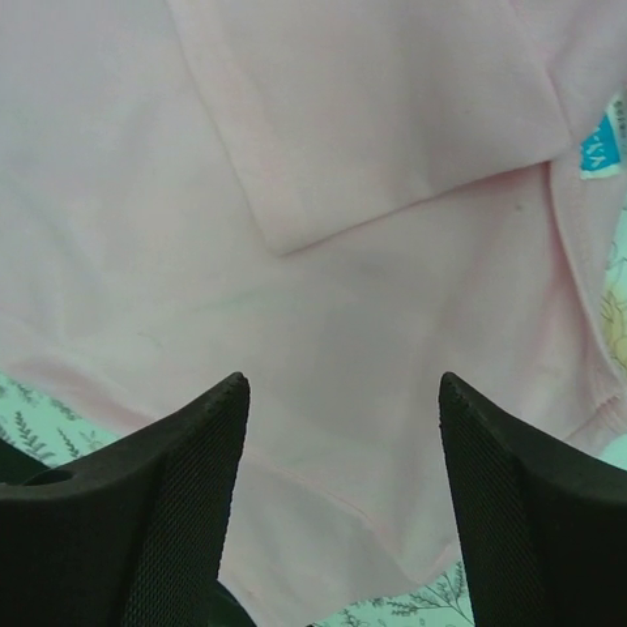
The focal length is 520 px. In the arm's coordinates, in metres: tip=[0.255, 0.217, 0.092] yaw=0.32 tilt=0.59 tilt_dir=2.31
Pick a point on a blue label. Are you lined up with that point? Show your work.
Blue label: pixel (597, 145)
Going straight down, the gripper lands at: (393, 305)
Error right in the image ≈ 0.072 m
Error up in the image ≈ 0.067 m
Image right, in the arm's axes = (cos(yaw), sin(yaw)) = (cos(0.32), sin(0.32)) = (0.949, 0.315)
Image up, in the arm's axes = (-sin(yaw), cos(yaw)) = (-0.315, 0.949)
Move = error right × image right + error up × image up = 0.072 × (0.949, 0.315) + 0.067 × (-0.315, 0.949) = (0.047, 0.086) m
Target = tip + move = (0.255, 0.217) + (0.047, 0.086) = (0.302, 0.303) m
Distance to move = √(0.047² + 0.086²) = 0.098 m
Lined up (within 0.02 m)? 0.098 ≥ 0.02, so no
